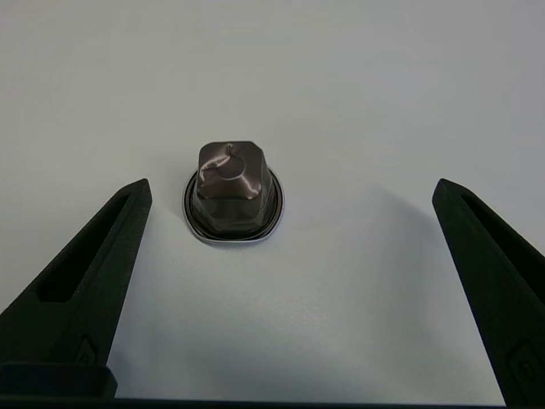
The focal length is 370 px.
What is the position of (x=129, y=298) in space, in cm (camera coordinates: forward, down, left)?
(11.6, 3.0, 4.6)

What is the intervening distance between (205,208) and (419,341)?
81mm

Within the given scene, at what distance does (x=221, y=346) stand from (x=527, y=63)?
7.46 inches

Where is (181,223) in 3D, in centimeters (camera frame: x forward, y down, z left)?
(12.8, 0.7, 3.2)

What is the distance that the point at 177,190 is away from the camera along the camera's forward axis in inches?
5.24

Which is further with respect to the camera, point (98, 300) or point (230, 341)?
point (230, 341)

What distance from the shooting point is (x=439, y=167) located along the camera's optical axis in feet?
0.487

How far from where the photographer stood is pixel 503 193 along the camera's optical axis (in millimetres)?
147

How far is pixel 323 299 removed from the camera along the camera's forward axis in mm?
122

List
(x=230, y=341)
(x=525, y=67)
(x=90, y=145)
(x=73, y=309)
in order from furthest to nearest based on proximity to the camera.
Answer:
(x=525, y=67) > (x=90, y=145) > (x=230, y=341) > (x=73, y=309)

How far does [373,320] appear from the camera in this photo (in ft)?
0.397

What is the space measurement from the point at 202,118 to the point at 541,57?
16.7 cm

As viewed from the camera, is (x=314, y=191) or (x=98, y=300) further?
(x=314, y=191)

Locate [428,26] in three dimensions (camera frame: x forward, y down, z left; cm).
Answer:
(18.4, -8.8, -7.7)

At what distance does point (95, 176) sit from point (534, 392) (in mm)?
140

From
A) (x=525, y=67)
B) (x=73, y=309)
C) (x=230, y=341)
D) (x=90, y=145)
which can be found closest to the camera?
(x=73, y=309)

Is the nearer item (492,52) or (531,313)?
(531,313)

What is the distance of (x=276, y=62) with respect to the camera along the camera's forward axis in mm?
164

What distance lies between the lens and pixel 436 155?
0.151 m

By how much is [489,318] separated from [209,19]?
0.537ft

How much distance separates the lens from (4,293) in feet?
0.369

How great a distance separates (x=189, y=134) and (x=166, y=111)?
1.5cm

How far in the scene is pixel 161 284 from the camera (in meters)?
0.119
